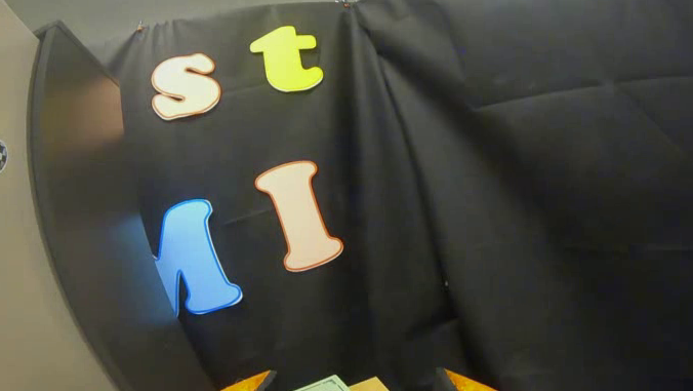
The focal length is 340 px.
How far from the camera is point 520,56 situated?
1.917 feet

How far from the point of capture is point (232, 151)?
0.814 m

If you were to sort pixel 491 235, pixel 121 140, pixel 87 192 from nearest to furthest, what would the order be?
pixel 87 192, pixel 121 140, pixel 491 235

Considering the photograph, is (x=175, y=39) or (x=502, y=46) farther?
(x=175, y=39)

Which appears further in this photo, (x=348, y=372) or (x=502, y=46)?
(x=348, y=372)

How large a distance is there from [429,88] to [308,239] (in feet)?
1.792

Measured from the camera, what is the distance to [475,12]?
64.8cm

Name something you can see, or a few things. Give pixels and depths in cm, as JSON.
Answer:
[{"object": "cabinet door", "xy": [89, 225], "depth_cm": 31.7}]

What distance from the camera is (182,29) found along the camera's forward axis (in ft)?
2.596

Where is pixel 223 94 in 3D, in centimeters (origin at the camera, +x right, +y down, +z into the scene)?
(-33.6, -32.6, 82.8)

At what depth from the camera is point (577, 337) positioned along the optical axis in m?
0.512

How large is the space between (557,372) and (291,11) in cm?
142.6

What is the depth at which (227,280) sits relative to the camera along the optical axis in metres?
0.729

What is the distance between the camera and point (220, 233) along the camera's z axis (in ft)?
2.506

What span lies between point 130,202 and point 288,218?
0.413 meters

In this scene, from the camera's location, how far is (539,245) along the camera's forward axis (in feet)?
1.954

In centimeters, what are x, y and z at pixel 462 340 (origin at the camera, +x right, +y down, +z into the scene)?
(32.3, 44.2, 77.2)

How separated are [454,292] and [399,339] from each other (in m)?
0.234
